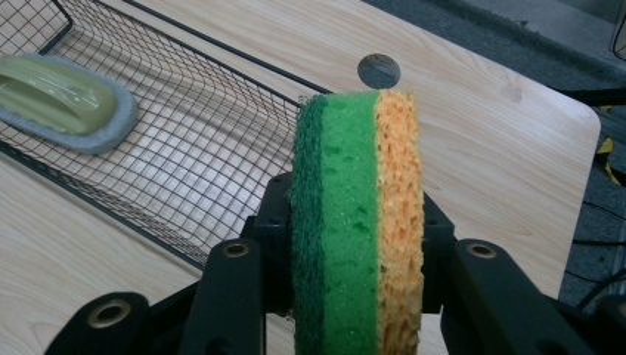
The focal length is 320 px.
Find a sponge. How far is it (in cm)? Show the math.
Pixel: (358, 200)
Opposite edges: (293, 223), (421, 221)
Apparent size = sqrt((421 - 293)**2 + (223 - 221)**2) = 128 px
Real size ~ 2.7 cm
Distance from the camera = focal length * real size / apparent size = 320 * 2.7 / 128 = 6.8 cm
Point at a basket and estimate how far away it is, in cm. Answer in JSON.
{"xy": [176, 184], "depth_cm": 31.0}
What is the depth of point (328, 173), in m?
0.065
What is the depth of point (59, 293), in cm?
27.3
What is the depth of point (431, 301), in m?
0.078
